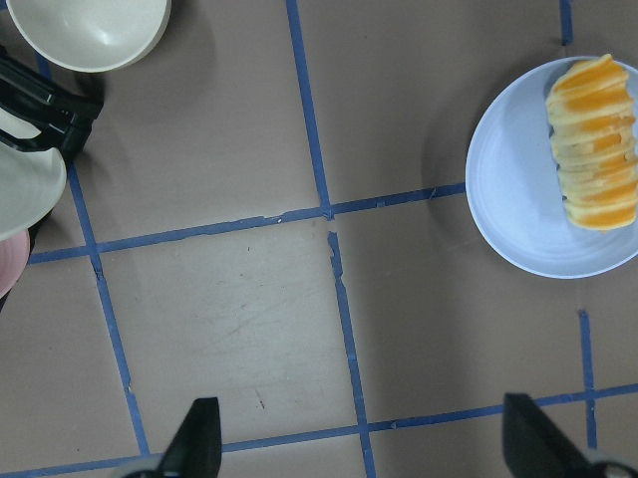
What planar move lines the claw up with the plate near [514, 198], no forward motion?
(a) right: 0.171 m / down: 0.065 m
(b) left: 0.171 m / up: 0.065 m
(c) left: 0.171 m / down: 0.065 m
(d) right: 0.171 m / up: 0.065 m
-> (d)
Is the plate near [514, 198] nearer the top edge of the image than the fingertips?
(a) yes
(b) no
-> (a)
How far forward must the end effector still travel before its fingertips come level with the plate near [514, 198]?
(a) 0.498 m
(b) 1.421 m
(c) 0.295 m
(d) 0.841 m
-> (c)
